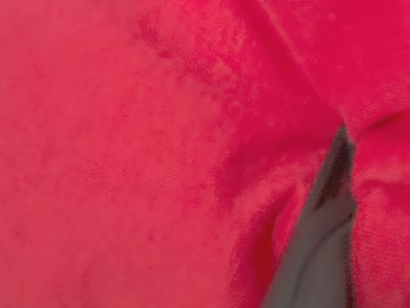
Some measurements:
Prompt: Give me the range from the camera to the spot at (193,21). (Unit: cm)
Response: 13.2 cm or so.

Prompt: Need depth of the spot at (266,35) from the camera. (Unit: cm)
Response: Around 12.3 cm.

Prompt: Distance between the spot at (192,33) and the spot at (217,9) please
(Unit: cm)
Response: They're about 0.9 cm apart.

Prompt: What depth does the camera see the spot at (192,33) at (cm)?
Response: About 13.2 cm from the camera.

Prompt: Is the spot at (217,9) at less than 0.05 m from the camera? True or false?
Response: False.

